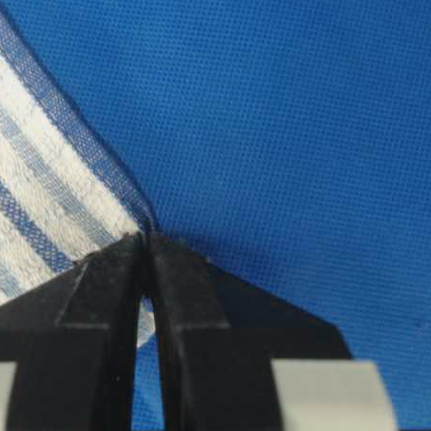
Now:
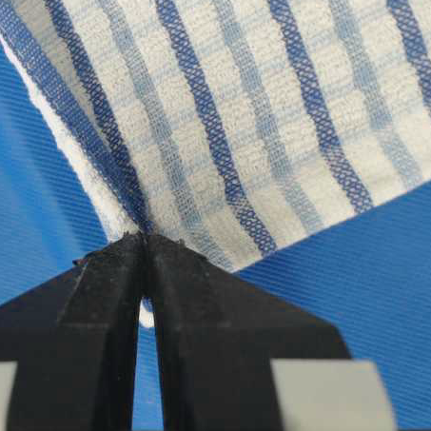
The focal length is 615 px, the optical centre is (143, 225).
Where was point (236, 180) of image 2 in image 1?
out of view
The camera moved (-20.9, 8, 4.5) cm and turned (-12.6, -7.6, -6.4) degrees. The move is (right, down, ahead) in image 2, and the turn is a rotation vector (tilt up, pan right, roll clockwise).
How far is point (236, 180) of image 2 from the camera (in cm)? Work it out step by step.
Same point in image 1: out of view, so can't triangulate
Depth by eye ≈ 17.6 cm
